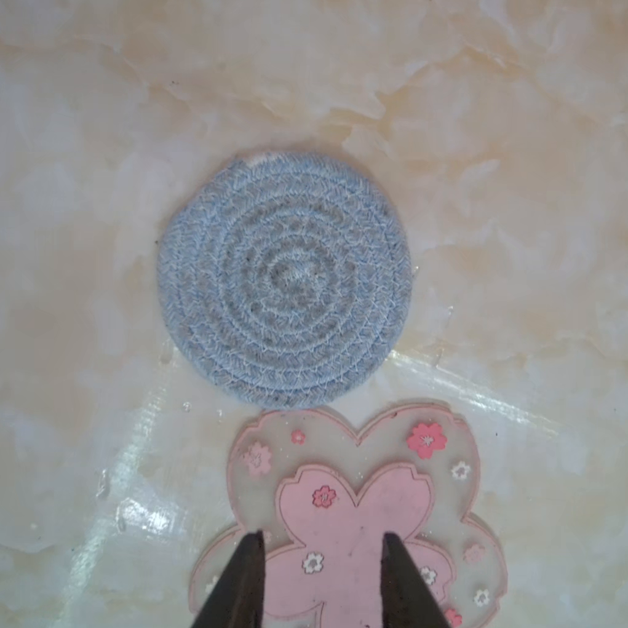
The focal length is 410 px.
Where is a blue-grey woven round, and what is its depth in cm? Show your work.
Location: (282, 256)
Edge pixels: (197, 369), (378, 188)
Size in the image = sqrt((378 - 197)^2 + (369 - 188)^2) = 256 px
Real size ≈ 10.8 cm
Distance from the camera = focal length * real size / size in the image = 410 * 10.8 / 256 = 17.3 cm
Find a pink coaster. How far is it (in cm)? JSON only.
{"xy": [327, 486], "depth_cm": 19.6}
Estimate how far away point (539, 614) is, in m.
0.214
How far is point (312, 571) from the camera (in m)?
0.200
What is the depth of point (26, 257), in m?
0.171
